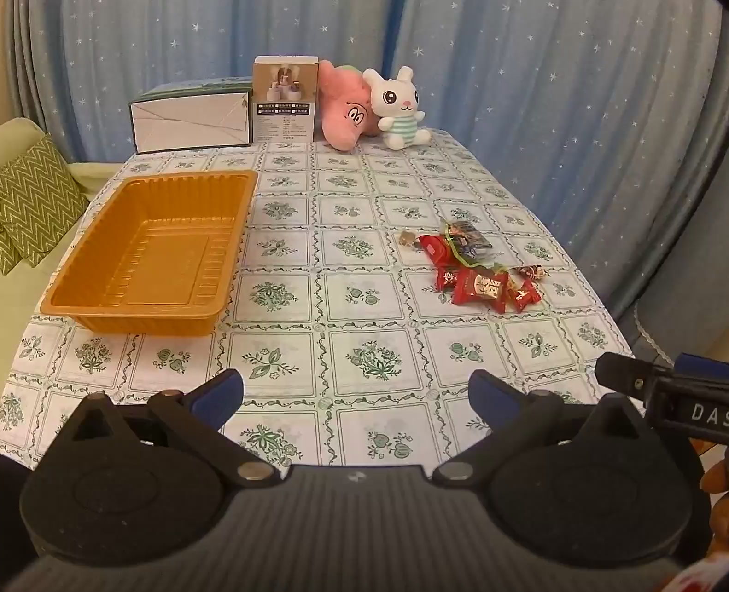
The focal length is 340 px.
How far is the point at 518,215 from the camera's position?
0.59 m

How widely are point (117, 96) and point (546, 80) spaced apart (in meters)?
1.44

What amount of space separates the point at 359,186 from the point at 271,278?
26.2cm

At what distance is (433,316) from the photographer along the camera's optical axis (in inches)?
15.30

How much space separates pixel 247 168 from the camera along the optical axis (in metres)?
0.58

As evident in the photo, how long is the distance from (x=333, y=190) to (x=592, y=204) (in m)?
1.03

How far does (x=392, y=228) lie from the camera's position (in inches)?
19.74

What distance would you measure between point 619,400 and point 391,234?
435 mm

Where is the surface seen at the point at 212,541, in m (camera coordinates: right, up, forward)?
(-0.024, -0.039, 0.040)

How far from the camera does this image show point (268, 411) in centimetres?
28.5

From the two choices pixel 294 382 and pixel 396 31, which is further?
pixel 396 31

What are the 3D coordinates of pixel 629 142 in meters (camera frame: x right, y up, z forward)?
(0.913, 0.518, 0.827)

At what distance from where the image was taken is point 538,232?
555mm

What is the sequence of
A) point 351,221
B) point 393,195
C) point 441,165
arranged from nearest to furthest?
point 351,221
point 393,195
point 441,165

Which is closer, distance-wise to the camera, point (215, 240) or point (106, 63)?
point (215, 240)

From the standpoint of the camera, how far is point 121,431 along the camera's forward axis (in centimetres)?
6.2

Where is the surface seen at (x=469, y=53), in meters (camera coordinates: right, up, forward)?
(0.299, 0.677, 0.754)

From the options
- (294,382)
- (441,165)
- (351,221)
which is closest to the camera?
(294,382)

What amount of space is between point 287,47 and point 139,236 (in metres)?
0.72

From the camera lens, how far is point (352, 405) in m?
0.30

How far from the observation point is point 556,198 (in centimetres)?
105.7

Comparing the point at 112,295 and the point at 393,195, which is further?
the point at 393,195

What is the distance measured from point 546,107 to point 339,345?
0.96m
